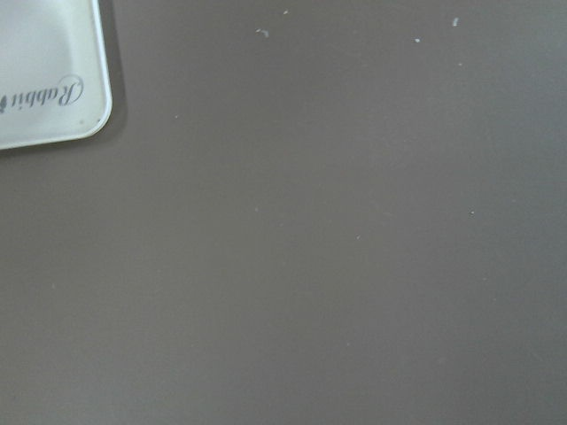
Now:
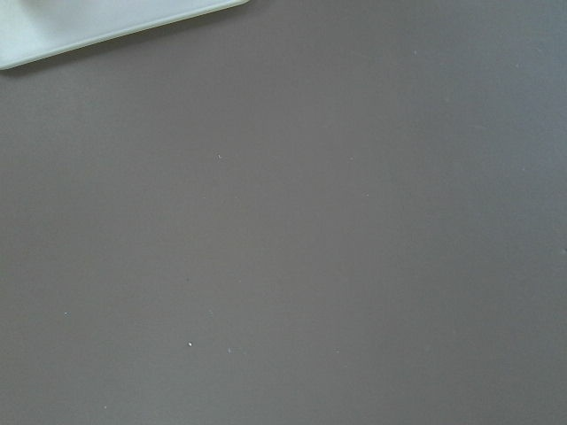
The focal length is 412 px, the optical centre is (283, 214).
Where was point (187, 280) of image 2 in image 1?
[13, 399]
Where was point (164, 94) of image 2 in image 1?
[6, 215]
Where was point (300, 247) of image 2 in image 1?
[121, 386]
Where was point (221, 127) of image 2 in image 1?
[57, 257]
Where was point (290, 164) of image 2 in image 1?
[119, 304]
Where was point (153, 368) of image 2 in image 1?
out of view
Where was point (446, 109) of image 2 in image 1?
[279, 272]
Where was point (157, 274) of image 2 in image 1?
out of view
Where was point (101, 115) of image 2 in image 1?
out of view
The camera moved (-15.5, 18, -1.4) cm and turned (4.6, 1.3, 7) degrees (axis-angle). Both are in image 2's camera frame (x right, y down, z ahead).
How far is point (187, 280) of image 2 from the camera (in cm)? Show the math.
In image 1: (13, 399)
Lens distortion: small
With the camera's turn undone = (13, 399) rotated by (-4.6, -1.3, -7) degrees = (15, 478)
Shift in y = 478 − 280 = 198 px
Pixels from centre = 478 − 214 = 264 px
Depth = (focal length × move down − pixels from centre × move ahead) ÷ shift = (412 × 18 − 264 × (-1.4)) ÷ 198 = (7416 − (-369.6)) ÷ 198 = 7785.6 ÷ 198 = 39.3 cm
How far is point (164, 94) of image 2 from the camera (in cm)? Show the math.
In image 1: (6, 215)
Lens distortion: small
With the camera's turn undone = (6, 215) rotated by (-4.6, -1.3, -7) degrees = (-5, 284)
Shift in y = 284 − 94 = 190 px
Pixels from centre = 284 − 214 = 70 px
Depth = (focal length × move down − pixels from centre × move ahead) ÷ shift = (412 × 18 − 70 × (-1.4)) ÷ 190 = (7416 − (-98)) ÷ 190 = 7514 ÷ 190 = 39.5 cm
